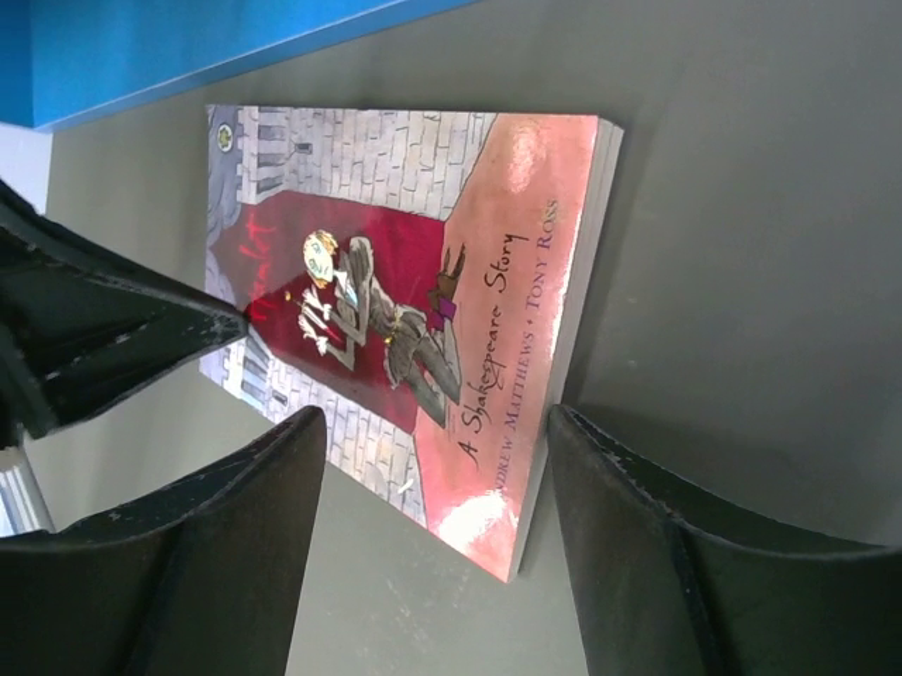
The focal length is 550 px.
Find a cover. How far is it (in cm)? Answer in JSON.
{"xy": [392, 247], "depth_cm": 18.1}
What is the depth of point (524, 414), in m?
0.152
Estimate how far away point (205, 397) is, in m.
0.281
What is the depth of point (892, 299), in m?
0.101
